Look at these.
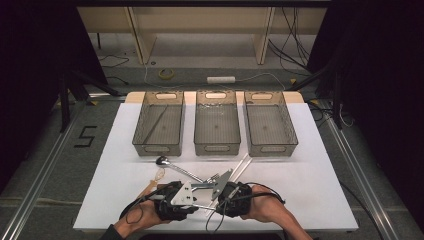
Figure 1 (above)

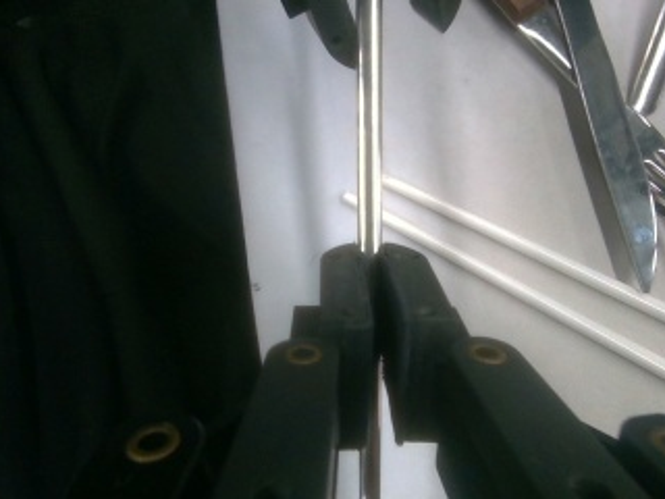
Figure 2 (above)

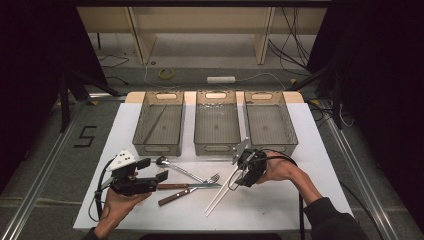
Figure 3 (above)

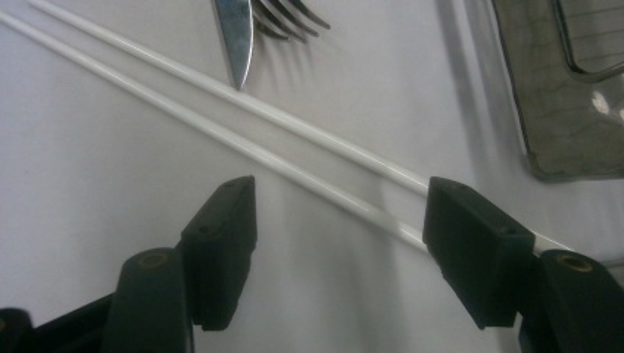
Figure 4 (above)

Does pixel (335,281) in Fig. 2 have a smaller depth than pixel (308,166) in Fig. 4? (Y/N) Y
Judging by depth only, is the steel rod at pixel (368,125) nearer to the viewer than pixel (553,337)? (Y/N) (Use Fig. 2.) Y
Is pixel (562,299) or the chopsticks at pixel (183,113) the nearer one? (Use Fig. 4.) pixel (562,299)
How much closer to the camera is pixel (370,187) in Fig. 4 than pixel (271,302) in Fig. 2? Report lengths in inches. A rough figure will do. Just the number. 1
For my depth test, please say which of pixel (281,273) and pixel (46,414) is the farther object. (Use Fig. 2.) pixel (46,414)
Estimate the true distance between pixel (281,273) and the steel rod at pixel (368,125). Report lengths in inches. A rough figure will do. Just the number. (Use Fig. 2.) 3
